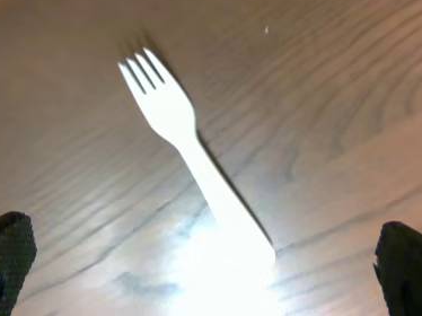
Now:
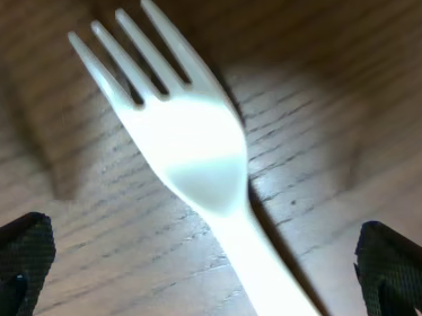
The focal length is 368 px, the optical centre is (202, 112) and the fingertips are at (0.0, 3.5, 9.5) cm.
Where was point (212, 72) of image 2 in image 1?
[174, 78]
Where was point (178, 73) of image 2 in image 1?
[160, 78]
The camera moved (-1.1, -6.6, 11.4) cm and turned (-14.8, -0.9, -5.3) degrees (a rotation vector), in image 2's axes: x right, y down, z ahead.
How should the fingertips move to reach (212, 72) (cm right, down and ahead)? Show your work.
Same point in image 1: (174, 78)
Lens distortion: small
Corrected for the turn = (174, 78) rotated by (14.8, 0.9, 5.3) degrees = (186, -25)
Disparity in y = -25 - 72 = -97 px
Pixels from centre = -25 - 112 = -137 px
Depth = (focal length * move down - pixels from centre * move ahead) / disparity = (368 * (-6.6) - (-137) * 11.4) / (-97) = (-2428.8 - (-1561.8)) / (-97) = -867 / (-97) = 8.9 cm
Right of the camera = (x - centre x) * depth / focal length = (212 - 202) * 8.9 / 368 = 0.2 cm
Down from the camera = (y - centre y) * depth / focal length = (72 - 112) * 8.9 / 368 = -1.0 cm
Offset = (right, down, depth) - fingertips = (0.2, -1.0, 8.9) - (0.0, 3.5, 9.5) = (0.2, -4.5, -0.6) cm
Would the fingertips close on that exact spot? no
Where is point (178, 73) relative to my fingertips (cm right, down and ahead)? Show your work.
Same point in image 1: (160, 78)
Lens distortion: small
Corrected for the turn = (160, 78) rotated by (14.8, 0.9, 5.3) degrees = (172, -26)
Disparity in y = -26 - 73 = -99 px
Pixels from centre = -26 - 112 = -138 px
Depth = (focal length * move down - pixels from centre * move ahead) / disparity = (368 * (-6.6) - (-138) * 11.4) / (-99) = (-2428.8 - (-1573.2)) / (-99) = -855.6 / (-99) = 8.6 cm
Right of the camera = (x - centre x) * depth / focal length = (178 - 202) * 8.6 / 368 = -0.6 cm
Down from the camera = (y - centre y) * depth / focal length = (73 - 112) * 8.6 / 368 = -0.9 cm
Offset = (right, down, depth) - fingertips = (-0.6, -0.9, 8.6) - (0.0, 3.5, 9.5) = (-0.6, -4.4, -0.9) cm
Would the fingertips close on that exact spot? no
